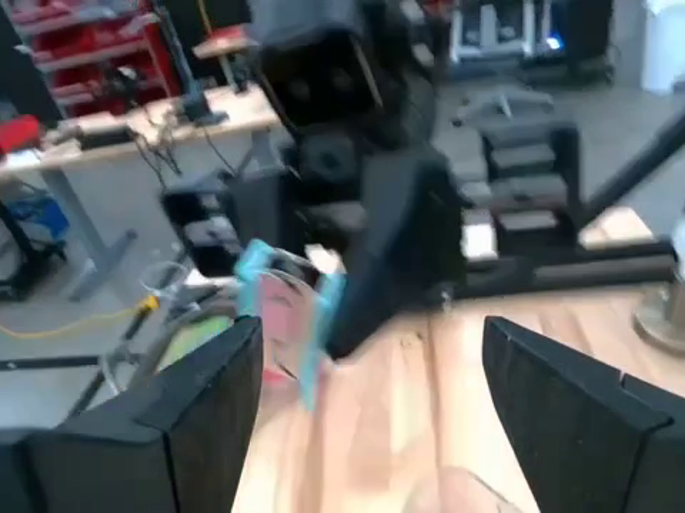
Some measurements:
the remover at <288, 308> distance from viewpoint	11.6 cm
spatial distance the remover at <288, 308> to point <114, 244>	315.1 cm
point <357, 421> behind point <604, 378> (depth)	44.7 cm
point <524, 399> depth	8.8 cm
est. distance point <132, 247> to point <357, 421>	282.7 cm
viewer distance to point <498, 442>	46.5 cm
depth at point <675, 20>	294.0 cm
